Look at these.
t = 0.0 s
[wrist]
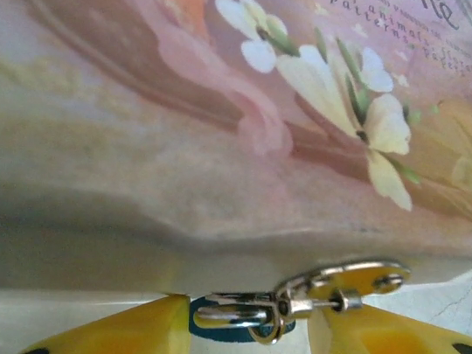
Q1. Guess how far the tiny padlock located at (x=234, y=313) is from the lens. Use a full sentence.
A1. The tiny padlock located at (x=234, y=313) is at a depth of 6.2 centimeters.

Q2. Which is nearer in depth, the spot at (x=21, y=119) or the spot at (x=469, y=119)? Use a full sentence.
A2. Comparing the spot at (x=21, y=119) and the spot at (x=469, y=119), the smaller distance from the camera belongs to the spot at (x=21, y=119).

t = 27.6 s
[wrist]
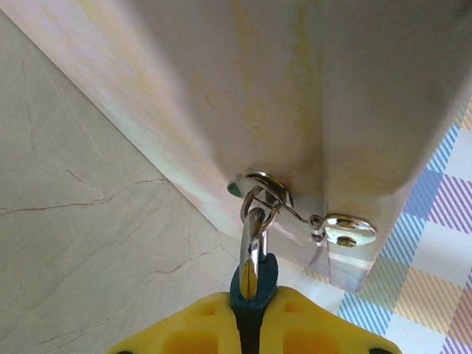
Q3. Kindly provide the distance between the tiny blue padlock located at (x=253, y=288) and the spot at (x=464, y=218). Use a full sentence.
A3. The spot at (x=464, y=218) lies at a distance from the tiny blue padlock located at (x=253, y=288) of about 63.4 centimeters.

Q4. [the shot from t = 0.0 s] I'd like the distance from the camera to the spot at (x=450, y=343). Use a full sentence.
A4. The distance between the lens and the spot at (x=450, y=343) is 6.2 centimeters.

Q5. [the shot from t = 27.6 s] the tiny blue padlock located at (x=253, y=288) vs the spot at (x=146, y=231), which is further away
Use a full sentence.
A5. Between the spot at (x=146, y=231) and the tiny blue padlock located at (x=253, y=288), the one that lies farther from the camera is the spot at (x=146, y=231).

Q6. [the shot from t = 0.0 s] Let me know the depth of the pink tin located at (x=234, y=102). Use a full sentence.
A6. From the lens, the pink tin located at (x=234, y=102) is about 3.6 centimeters away.

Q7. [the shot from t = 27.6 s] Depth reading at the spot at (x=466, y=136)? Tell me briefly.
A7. The spot at (x=466, y=136) sits 59.4 centimeters from the camera.

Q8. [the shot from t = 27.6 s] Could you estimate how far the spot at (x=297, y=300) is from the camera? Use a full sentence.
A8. The z-distance from the camera to the spot at (x=297, y=300) is 8.3 centimeters.

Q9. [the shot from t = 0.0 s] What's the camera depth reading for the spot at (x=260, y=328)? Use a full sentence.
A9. Measured from the camera, the spot at (x=260, y=328) is 6.8 centimeters away.

